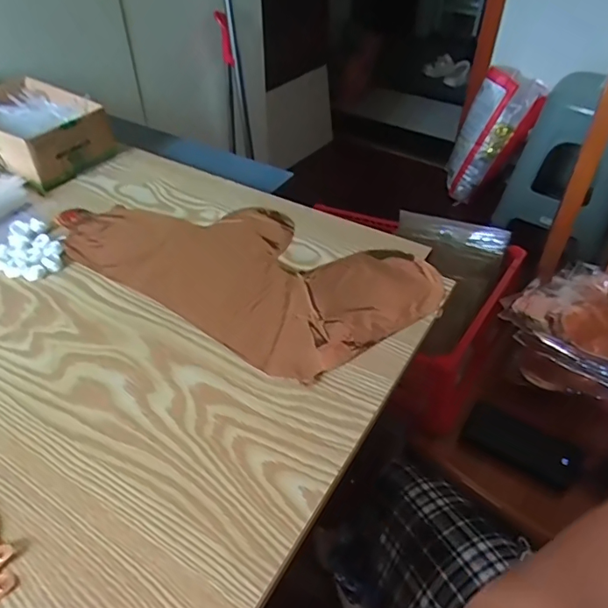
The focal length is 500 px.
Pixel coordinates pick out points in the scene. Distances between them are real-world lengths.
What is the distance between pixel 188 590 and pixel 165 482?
7.8cm

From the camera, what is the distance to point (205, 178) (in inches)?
27.11

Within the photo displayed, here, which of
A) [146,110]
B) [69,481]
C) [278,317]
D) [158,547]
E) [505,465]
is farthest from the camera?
[146,110]

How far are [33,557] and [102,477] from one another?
0.063 meters

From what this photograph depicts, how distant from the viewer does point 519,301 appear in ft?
2.794

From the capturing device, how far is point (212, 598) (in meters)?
0.310

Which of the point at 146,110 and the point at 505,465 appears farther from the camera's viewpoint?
the point at 146,110

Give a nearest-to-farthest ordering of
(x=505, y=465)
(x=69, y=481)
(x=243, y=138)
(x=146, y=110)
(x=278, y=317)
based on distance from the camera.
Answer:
(x=69, y=481), (x=278, y=317), (x=505, y=465), (x=146, y=110), (x=243, y=138)

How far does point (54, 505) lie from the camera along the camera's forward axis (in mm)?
355

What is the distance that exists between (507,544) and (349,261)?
345mm

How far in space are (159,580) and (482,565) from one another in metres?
0.341

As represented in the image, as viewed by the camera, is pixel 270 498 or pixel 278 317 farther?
pixel 278 317

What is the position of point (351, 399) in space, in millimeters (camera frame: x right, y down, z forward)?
(40, 79, 419)

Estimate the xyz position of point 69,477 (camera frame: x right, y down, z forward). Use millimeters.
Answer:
(-172, 128, 370)

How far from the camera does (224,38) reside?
1247 mm

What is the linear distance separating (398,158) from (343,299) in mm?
2444

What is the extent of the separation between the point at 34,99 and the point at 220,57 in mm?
645

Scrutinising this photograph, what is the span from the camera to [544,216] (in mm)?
2016

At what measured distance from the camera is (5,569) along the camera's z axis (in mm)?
324

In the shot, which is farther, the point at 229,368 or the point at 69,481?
the point at 229,368

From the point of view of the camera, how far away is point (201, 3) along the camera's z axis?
1198 mm

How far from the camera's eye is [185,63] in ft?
4.215

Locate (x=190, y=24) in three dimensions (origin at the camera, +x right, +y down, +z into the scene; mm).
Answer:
(-277, -683, 1227)
